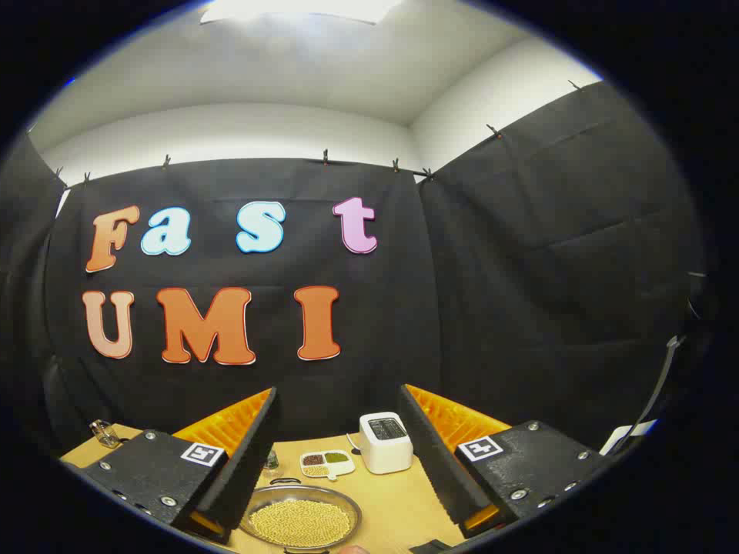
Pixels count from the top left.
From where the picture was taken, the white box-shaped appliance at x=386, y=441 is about 0.459 metres away.
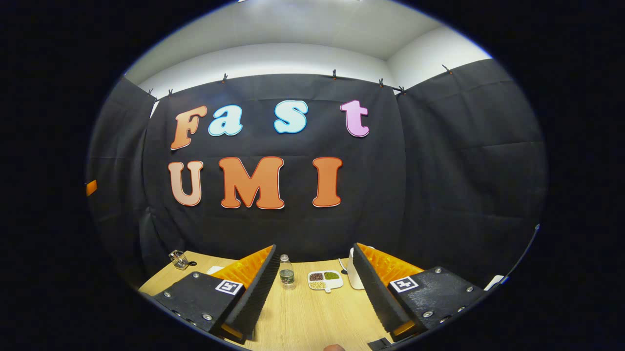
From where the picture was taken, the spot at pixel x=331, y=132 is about 0.825 metres away.
